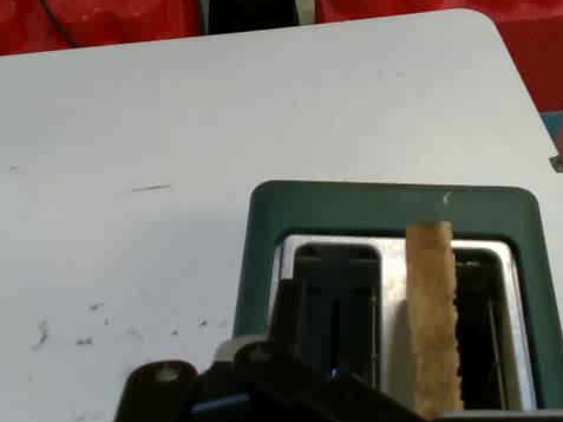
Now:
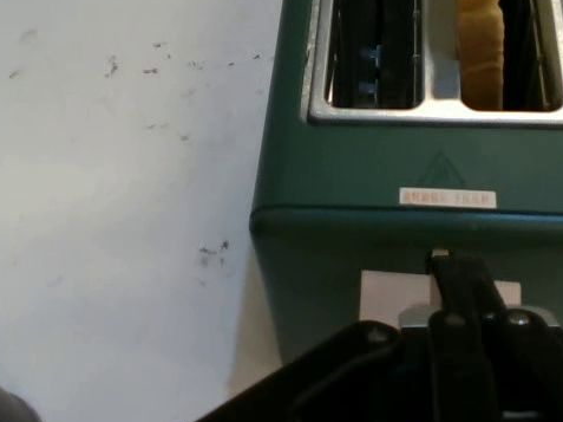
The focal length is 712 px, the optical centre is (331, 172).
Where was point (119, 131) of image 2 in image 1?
out of view
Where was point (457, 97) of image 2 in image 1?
out of view
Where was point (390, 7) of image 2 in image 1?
[346, 333]
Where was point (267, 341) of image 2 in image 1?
out of view
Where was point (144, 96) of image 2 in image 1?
[75, 375]
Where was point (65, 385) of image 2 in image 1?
out of view
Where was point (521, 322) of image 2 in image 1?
out of view
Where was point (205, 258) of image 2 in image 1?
out of view
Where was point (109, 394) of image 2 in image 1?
out of view
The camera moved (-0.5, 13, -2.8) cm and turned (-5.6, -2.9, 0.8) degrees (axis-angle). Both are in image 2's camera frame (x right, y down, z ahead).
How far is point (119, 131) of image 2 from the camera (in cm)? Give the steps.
Same point in image 1: out of view, so can't triangulate
Estimated depth ≈ 45.6 cm
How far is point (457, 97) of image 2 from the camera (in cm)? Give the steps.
Same point in image 1: out of view, so can't triangulate
Estimated depth ≈ 25.0 cm
